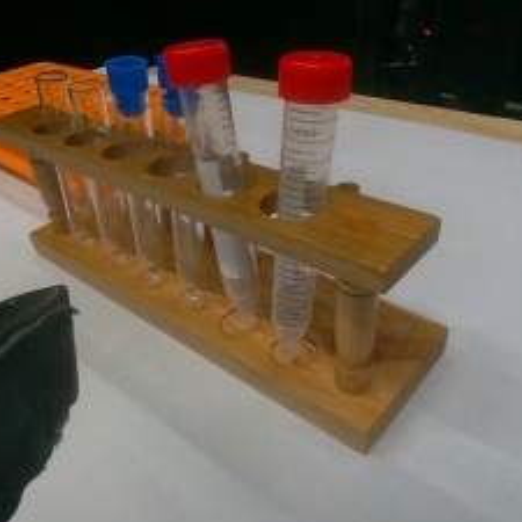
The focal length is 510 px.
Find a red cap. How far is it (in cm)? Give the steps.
Location: (314, 70)
Edges: (279, 77), (351, 77)
Size in pixels = 351 - 279 = 72 px
True size ≈ 2.1 cm
Distance = focal length * true size / size in pixels = 510 * 2.1 / 72 = 14.9 cm
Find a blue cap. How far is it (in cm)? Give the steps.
Location: (124, 66)
Edges: (126, 56), (126, 114)
Size in pixels = 114 - 56 = 58 px
True size ≈ 2.3 cm
Distance = focal length * true size / size in pixels = 510 * 2.3 / 58 = 20.2 cm
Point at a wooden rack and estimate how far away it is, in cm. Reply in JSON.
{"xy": [353, 328], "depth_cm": 17.5}
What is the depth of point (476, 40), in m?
1.69
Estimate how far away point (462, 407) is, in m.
0.20
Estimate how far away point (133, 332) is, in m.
0.25
